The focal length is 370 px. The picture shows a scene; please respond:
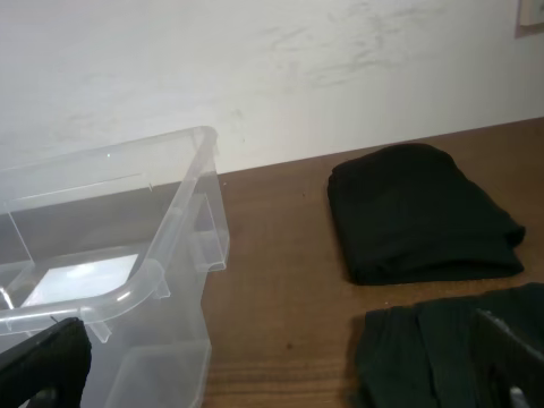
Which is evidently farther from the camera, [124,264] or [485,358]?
[124,264]

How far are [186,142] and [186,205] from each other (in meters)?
0.176

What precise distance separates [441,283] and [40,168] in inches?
17.83

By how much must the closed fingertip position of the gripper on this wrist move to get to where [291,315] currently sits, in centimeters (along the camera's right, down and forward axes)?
(2.0, 6.6, 23.6)

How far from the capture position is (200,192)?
312 mm

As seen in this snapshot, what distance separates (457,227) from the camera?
1.115ft

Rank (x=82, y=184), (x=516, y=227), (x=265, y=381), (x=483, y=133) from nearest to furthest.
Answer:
1. (x=265, y=381)
2. (x=516, y=227)
3. (x=82, y=184)
4. (x=483, y=133)

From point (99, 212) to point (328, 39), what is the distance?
398 mm

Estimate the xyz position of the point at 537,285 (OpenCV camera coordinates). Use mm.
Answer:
(199, 61, 277)

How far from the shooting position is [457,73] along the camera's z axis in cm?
55.0

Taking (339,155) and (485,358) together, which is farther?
(339,155)

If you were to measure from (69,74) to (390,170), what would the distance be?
0.504 metres

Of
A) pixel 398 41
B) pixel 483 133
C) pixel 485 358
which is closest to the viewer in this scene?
pixel 485 358

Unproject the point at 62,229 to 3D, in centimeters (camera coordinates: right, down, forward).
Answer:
(-27.5, 3.3, 47.5)

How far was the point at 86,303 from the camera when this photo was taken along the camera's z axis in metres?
0.182

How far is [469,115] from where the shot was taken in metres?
0.580

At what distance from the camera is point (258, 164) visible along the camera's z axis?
63.3cm

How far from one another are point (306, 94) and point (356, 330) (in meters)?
0.384

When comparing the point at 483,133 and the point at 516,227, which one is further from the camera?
the point at 483,133

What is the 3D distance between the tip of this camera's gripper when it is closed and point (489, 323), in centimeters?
5.4

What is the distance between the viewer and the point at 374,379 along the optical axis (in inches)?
9.45

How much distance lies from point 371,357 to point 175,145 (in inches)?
11.49

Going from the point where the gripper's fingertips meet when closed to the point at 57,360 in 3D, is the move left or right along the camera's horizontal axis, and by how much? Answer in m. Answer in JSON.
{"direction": "left", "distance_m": 0.045}

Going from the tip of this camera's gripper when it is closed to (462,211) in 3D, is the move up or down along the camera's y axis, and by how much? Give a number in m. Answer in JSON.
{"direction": "up", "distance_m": 0.027}

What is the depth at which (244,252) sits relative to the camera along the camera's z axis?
427 mm

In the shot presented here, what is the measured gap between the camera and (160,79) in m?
0.567

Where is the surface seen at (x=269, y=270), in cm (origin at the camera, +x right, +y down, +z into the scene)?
(-0.3, 7.0, 39.0)
